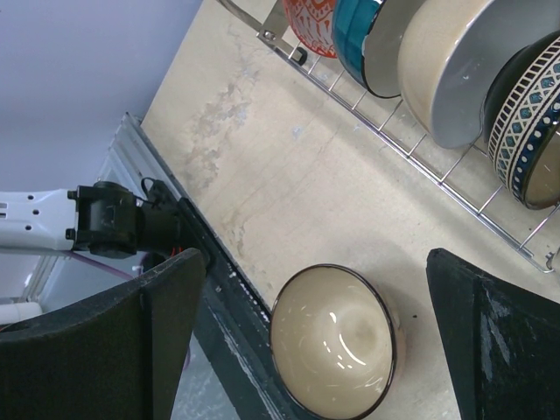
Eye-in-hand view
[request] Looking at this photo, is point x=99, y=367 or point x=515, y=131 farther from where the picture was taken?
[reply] Point x=515, y=131 is deeper.
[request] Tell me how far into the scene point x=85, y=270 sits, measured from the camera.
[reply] That's 77.1 centimeters.
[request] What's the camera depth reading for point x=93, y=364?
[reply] Its depth is about 8.0 centimeters.
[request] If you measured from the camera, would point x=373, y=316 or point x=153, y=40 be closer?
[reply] Point x=373, y=316.
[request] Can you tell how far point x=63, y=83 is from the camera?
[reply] 66.3 centimeters from the camera.
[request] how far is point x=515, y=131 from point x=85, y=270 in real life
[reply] Around 78.5 centimeters, point to point.
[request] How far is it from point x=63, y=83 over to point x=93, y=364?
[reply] They're about 70.5 centimeters apart.
